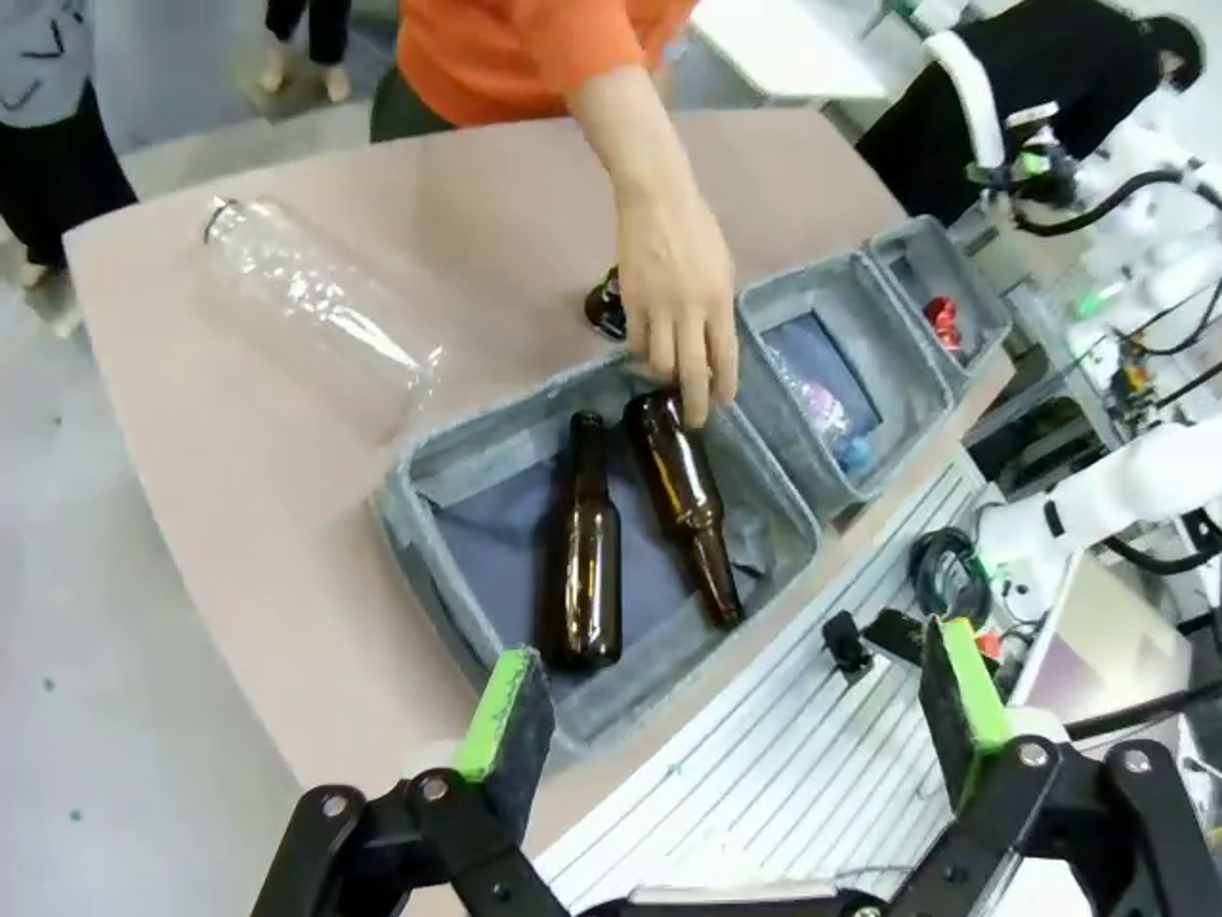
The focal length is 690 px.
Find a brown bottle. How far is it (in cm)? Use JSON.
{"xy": [673, 457], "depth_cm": 54.5}
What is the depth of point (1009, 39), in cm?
90.3
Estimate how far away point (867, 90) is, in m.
1.348
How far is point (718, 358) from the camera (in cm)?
49.3
